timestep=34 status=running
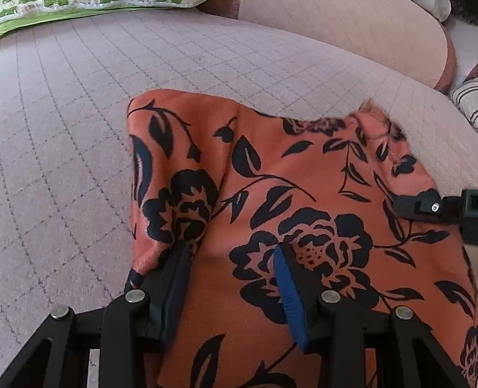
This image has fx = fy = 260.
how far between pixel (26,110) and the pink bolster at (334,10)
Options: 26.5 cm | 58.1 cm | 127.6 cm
58.1 cm
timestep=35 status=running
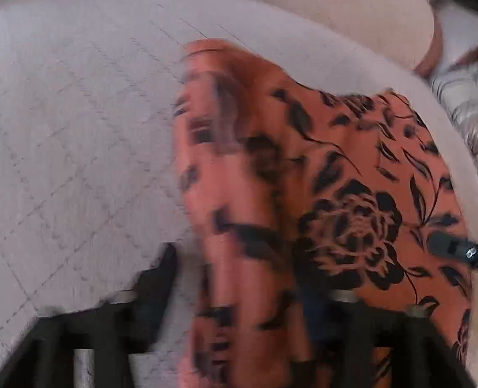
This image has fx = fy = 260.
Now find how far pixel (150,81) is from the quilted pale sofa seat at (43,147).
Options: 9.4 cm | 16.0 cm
9.4 cm
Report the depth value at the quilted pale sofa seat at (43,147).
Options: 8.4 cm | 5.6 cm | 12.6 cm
12.6 cm
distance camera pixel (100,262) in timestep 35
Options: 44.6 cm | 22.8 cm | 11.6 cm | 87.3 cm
11.6 cm
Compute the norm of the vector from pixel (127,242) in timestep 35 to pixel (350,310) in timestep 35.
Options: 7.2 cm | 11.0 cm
11.0 cm
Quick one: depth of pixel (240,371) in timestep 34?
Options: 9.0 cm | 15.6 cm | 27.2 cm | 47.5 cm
9.0 cm
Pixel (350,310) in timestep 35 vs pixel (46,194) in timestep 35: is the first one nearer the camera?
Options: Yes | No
Yes
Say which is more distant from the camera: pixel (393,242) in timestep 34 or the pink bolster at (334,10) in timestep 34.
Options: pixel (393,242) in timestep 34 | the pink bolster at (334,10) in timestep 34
the pink bolster at (334,10) in timestep 34
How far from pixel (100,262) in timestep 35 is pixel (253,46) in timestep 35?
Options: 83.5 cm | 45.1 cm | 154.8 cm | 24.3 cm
24.3 cm
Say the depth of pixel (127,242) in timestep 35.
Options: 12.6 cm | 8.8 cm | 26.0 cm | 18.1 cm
12.6 cm
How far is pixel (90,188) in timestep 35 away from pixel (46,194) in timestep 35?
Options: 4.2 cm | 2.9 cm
2.9 cm
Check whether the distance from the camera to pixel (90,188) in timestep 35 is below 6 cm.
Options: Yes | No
No
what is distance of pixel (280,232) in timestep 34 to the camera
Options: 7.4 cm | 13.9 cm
13.9 cm
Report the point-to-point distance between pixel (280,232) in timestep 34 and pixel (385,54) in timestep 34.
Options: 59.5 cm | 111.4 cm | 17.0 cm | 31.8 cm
59.5 cm
